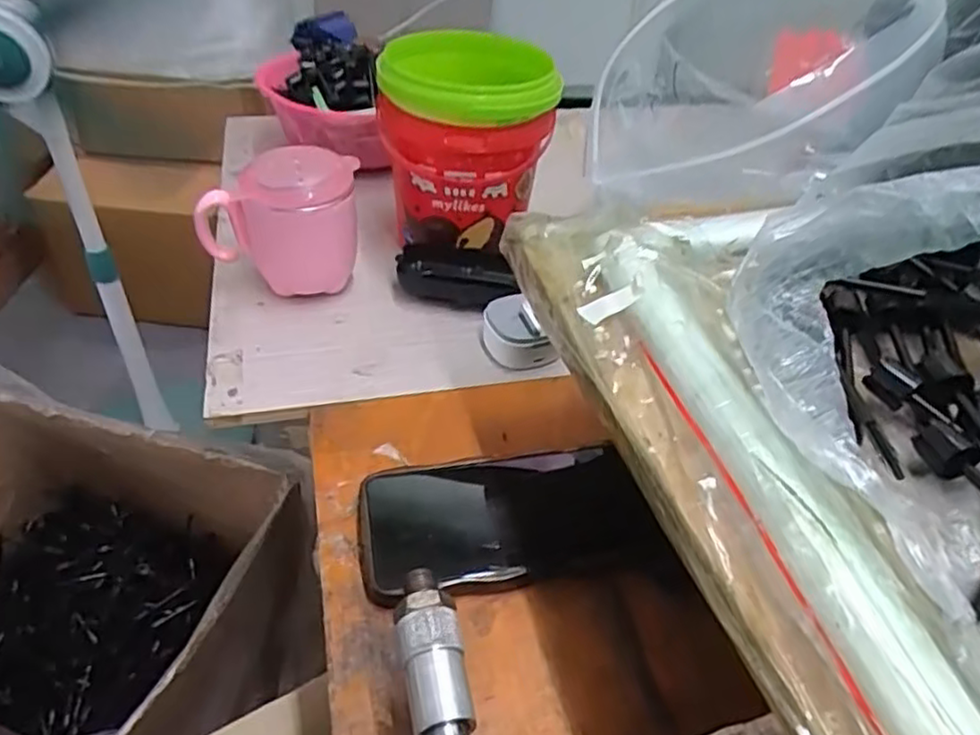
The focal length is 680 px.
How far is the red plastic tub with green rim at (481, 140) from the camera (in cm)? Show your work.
Edges: (468, 30), (468, 248)
Actual size: about 17.4 cm
Size in pixels = 248 - 30 = 218 px
Distance = focal length * actual size / size in pixels = 680 * 17.4 / 218 = 54.3 cm
